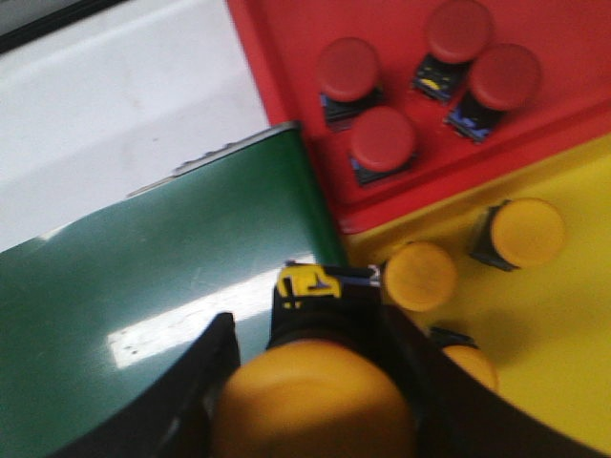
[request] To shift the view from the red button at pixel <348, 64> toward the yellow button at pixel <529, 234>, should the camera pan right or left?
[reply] Right.
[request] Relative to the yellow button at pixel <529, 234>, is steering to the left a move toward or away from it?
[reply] Away from.
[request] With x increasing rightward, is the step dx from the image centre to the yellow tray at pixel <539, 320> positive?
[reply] Yes.
